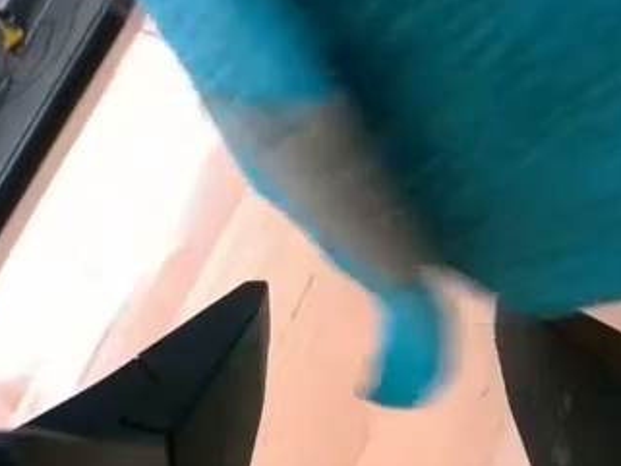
Between the point at (x=430, y=457) and the point at (x=177, y=70), the one that lies farther from the camera is the point at (x=177, y=70).
The point at (x=0, y=47) lies at a distance from the point at (x=20, y=223) of about 311.3 cm.
The estimated depth of the point at (x=134, y=28) from the camera is 51.4 cm.
Subtracting the depth of the point at (x=231, y=256) from that of the point at (x=184, y=84) gives 9.4 cm.
The point at (x=20, y=223) appears at a camera distance of 49.6 cm.
The photo places the point at (x=0, y=47) at a depth of 315.0 cm.
The segment joining the point at (x=231, y=256) and the point at (x=134, y=28) has a length of 27.0 cm.
The Euclidean distance from the point at (x=177, y=70) to the point at (x=184, y=84) measures 1.9 cm.
